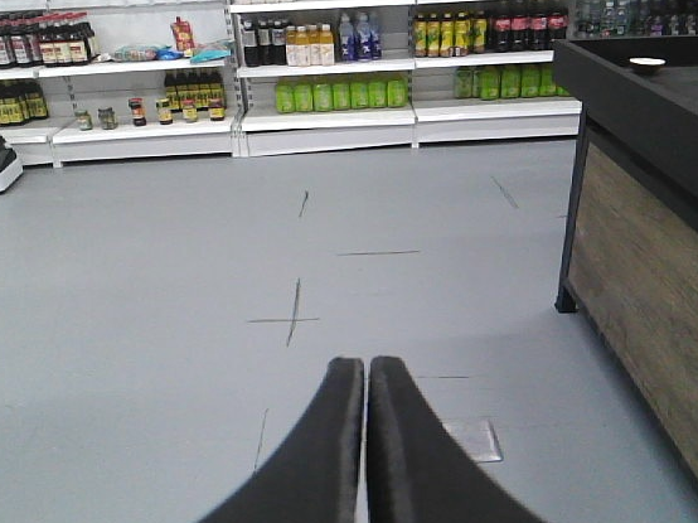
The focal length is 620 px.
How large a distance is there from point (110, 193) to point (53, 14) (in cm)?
108.3

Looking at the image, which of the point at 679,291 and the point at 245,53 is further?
the point at 245,53

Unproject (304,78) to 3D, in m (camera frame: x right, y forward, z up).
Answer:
(-0.240, 3.306, 0.972)

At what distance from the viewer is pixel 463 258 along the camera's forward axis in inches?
84.73

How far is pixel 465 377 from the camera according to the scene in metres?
1.596

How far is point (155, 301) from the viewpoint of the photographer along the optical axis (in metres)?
2.019

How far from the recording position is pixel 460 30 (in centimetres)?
312.7

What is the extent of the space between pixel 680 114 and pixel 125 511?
1.266m

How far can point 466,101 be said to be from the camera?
135.99 inches

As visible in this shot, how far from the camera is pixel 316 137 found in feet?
10.687

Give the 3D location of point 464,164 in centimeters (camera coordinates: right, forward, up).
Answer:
(55.7, 300.8, 47.1)

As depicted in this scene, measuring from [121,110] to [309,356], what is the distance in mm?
2424

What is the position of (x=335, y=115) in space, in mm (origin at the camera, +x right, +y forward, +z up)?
(-74, 3329, 784)

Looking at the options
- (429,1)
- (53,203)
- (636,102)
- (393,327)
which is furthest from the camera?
(429,1)

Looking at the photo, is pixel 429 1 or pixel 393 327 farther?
pixel 429 1

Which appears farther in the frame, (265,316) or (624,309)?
(265,316)

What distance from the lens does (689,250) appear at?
3.614 feet

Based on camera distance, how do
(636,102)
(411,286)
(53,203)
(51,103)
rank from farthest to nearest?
(51,103) → (53,203) → (411,286) → (636,102)

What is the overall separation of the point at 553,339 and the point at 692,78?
2.425ft

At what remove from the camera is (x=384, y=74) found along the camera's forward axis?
330.1 cm

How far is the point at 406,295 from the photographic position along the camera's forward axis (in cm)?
196.6

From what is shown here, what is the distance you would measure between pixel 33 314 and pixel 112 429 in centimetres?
68.4

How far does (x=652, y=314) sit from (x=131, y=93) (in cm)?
307.6
